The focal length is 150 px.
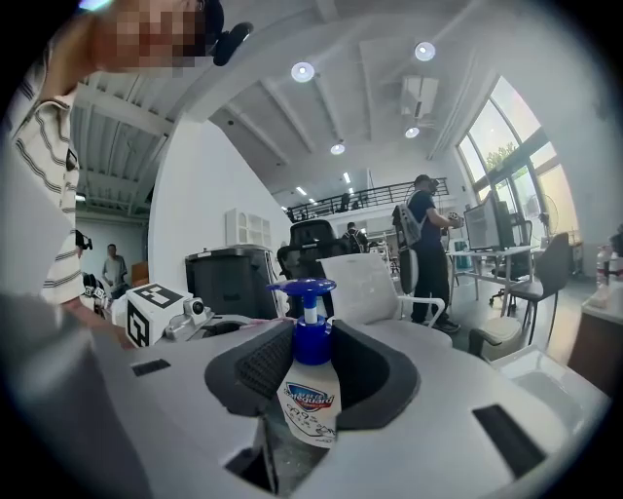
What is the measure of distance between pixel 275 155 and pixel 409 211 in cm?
585.8

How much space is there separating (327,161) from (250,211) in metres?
4.25

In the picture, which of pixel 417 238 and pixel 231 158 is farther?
pixel 231 158

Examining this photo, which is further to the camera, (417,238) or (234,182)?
(234,182)

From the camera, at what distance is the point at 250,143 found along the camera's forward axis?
4562 millimetres

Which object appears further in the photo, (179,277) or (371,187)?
(371,187)

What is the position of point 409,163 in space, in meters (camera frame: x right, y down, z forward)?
(3.804, -3.383, 4.690)

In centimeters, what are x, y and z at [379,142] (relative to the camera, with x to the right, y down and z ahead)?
(269.0, -430.7, 489.1)

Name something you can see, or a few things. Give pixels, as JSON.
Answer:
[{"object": "smooth blue pump", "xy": [303, 289]}, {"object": "dispenser", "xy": [309, 389]}]

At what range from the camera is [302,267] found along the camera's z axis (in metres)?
0.99

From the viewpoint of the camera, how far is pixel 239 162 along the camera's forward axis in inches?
104.06

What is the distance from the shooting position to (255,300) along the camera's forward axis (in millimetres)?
941

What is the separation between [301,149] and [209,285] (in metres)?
6.00

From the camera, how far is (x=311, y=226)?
0.94 metres

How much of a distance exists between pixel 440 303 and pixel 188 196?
2748 mm

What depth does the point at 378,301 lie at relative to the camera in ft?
2.68

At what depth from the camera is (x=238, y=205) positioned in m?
2.52

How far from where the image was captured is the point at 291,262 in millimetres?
1003
